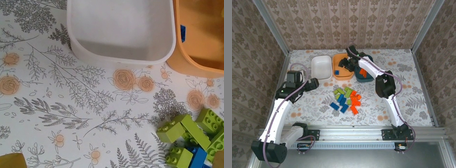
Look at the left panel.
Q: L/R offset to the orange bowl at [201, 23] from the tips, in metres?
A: right 0.179 m
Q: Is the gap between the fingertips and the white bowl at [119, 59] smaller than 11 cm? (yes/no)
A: no
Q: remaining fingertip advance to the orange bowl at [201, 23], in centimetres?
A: 35.2 cm
